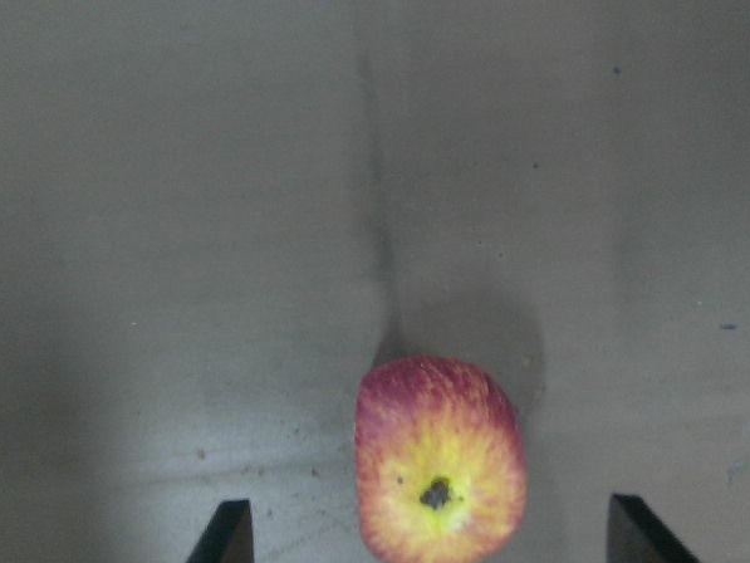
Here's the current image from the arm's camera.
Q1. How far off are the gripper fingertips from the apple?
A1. 2.2cm

